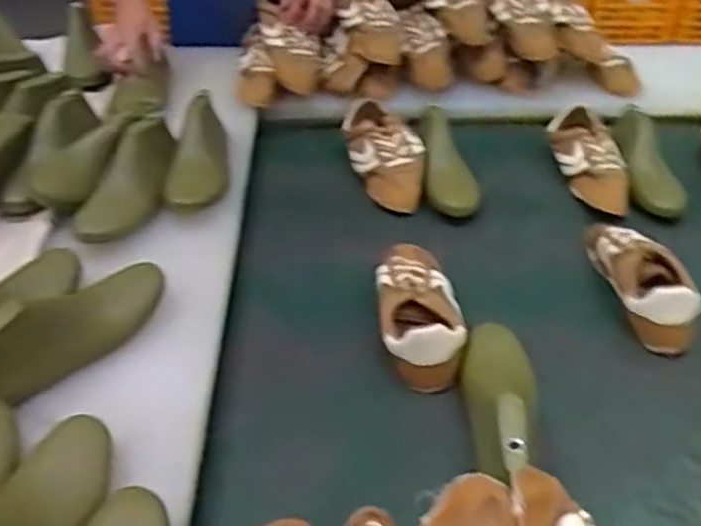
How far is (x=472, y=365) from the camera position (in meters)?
0.830

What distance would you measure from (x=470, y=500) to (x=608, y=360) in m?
0.470

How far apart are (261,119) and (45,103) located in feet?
1.052

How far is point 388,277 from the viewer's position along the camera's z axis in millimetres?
901

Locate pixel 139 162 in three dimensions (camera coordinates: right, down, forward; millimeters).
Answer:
(-283, -135, 1030)

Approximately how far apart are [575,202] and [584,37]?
1.251ft

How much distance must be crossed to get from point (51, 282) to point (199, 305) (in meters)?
0.163

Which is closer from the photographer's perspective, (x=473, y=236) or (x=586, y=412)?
(x=586, y=412)

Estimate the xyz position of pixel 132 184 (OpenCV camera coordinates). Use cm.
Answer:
(-28.9, -10.4, 101.8)

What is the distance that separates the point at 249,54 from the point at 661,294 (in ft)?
2.450

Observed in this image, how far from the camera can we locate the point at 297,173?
44.20 inches

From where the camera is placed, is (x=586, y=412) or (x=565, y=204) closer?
(x=586, y=412)

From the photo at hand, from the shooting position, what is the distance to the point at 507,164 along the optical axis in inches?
45.58

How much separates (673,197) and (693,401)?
404 mm

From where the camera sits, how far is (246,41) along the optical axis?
1.247 metres

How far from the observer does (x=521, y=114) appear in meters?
1.261

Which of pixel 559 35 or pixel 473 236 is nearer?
pixel 473 236

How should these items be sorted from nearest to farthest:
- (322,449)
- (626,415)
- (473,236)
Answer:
(322,449) → (626,415) → (473,236)

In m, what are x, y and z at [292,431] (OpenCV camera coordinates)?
(-0.060, 0.174, 0.779)

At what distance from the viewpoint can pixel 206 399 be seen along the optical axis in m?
0.809

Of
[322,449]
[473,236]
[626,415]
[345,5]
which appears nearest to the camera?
[322,449]

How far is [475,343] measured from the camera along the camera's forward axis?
843 millimetres

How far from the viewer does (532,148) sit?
1.191 meters
